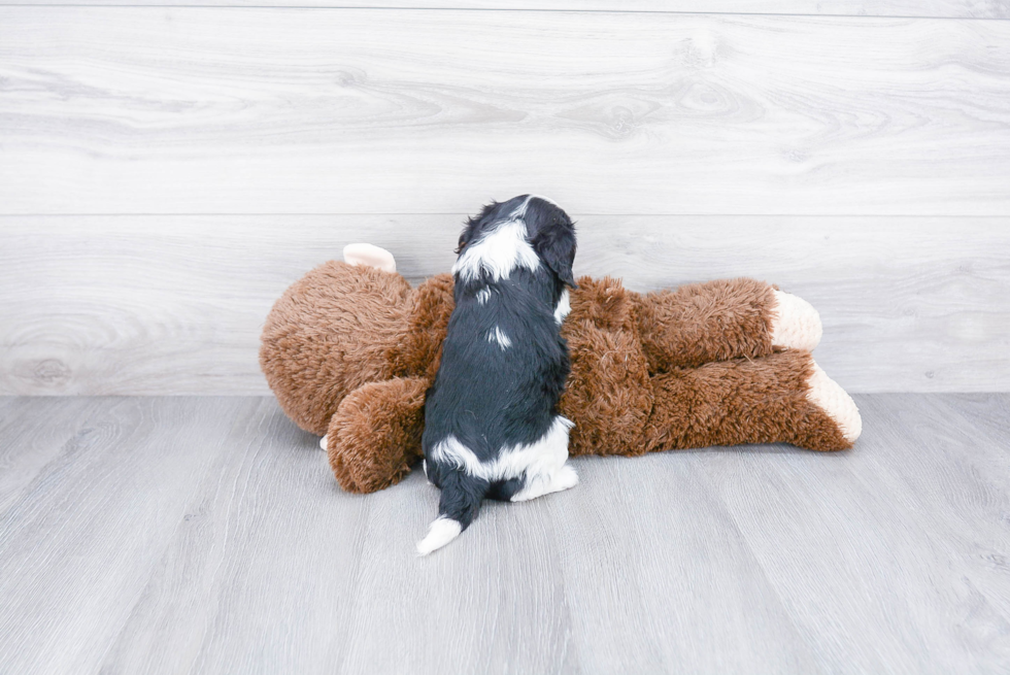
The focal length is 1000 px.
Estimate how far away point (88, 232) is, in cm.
89.7
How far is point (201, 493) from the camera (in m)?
0.789
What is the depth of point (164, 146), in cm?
86.9
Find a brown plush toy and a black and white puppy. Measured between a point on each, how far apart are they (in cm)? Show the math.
Brown plush toy: pixel (610, 389), depth: about 82.3 cm
Black and white puppy: pixel (501, 368), depth: about 75.1 cm
Gap across the image: about 9.2 cm
Depth gap = 82.3 - 75.1 = 7.2 cm
Straight-line distance = sqrt(gap across the image^2 + depth gap^2) = sqrt(9.2^2 + 7.2^2) = 11.7 cm
